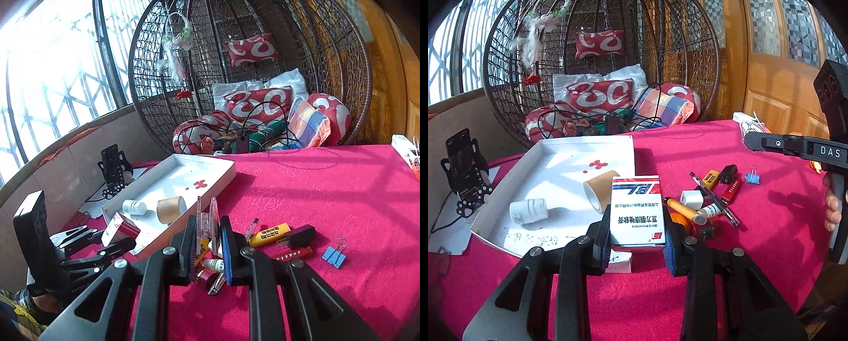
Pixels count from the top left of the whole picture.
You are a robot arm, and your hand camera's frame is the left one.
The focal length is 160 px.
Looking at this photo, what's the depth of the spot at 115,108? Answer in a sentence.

It's about 0.815m away.

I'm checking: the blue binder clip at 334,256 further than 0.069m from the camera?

yep

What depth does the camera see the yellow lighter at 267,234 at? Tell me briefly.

Depth: 0.222m.

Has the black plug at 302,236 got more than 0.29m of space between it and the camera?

nope

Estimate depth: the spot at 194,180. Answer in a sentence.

I'd say 0.437m.

